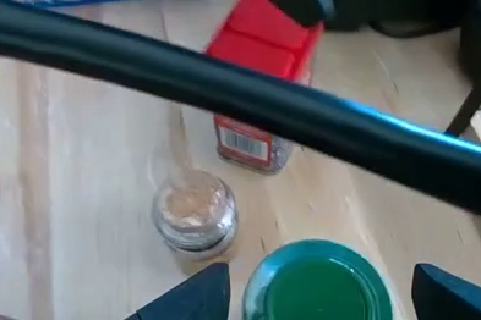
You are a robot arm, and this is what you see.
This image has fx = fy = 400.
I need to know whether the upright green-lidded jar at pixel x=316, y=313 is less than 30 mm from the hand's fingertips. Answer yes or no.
yes

